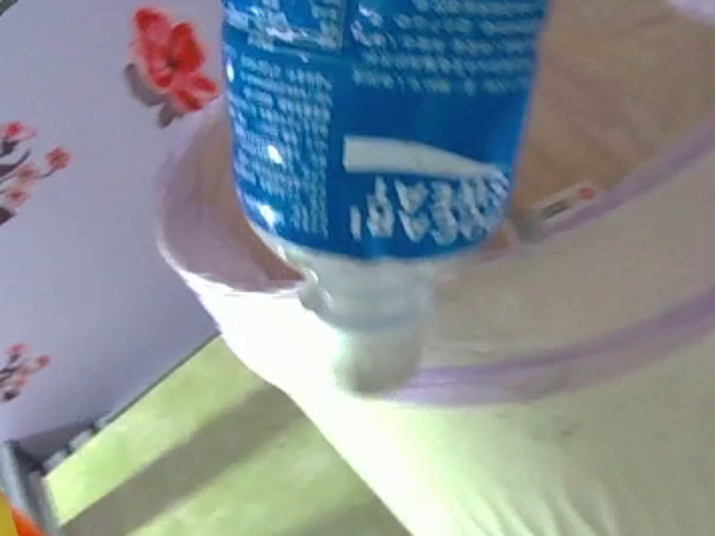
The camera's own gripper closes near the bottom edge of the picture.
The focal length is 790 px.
Operator question: how far should I jog the arm left/right and up/down to center on the crushed blue-labelled bottle seen at 385,25?
a) 0 centimeters left / 4 centimeters down
b) 0 centimeters left / 4 centimeters up
b
The crushed blue-labelled bottle seen at 385,25: how far in front of the fingers, along the direction the hand points?
a) 7 centimeters
b) 25 centimeters
c) 13 centimeters
a
